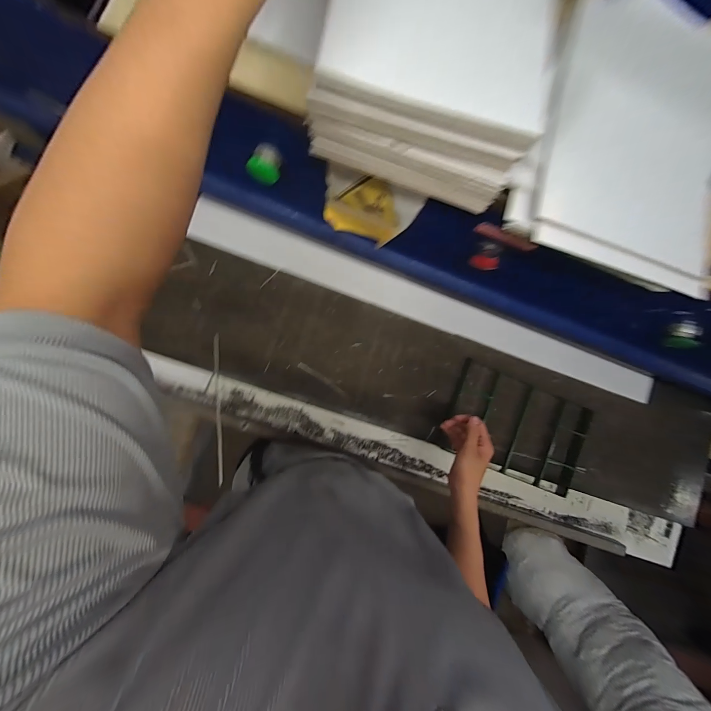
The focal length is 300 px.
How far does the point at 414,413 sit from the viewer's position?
646 mm

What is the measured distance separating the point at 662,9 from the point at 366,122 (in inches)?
14.93

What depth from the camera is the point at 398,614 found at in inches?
8.33

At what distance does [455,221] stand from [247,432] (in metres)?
0.537

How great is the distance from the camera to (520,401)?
64.4 centimetres

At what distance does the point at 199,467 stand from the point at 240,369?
0.208m

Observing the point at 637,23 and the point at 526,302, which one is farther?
the point at 526,302

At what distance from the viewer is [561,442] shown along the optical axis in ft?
2.278

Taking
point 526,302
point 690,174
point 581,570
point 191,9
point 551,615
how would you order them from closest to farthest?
point 191,9 → point 690,174 → point 526,302 → point 551,615 → point 581,570

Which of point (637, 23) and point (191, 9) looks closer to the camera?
point (191, 9)

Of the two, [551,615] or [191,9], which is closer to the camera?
[191,9]

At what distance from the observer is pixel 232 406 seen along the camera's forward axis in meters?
0.637

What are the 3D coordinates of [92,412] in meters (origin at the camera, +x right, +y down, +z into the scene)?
(-0.142, 0.031, 0.162)

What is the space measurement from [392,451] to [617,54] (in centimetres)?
69.9

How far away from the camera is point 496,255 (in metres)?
0.421

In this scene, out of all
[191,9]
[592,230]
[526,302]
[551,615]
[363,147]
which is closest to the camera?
[191,9]

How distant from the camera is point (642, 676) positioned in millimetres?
1075

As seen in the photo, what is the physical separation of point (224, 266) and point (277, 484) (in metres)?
0.465

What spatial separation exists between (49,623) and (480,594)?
0.506 m

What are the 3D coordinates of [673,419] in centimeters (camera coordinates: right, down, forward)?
(74.1, 14.9, 69.9)

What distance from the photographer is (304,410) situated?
0.649 metres

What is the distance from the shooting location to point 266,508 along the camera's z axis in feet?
0.921

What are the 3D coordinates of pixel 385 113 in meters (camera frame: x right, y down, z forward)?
(0.027, -0.214, 0.265)
